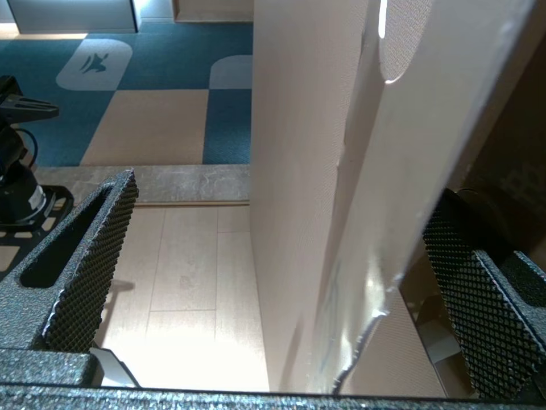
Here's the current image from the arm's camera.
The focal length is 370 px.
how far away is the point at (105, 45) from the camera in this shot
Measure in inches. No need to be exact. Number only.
106
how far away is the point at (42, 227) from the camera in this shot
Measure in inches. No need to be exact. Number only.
24
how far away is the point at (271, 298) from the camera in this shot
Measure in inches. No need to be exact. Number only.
31
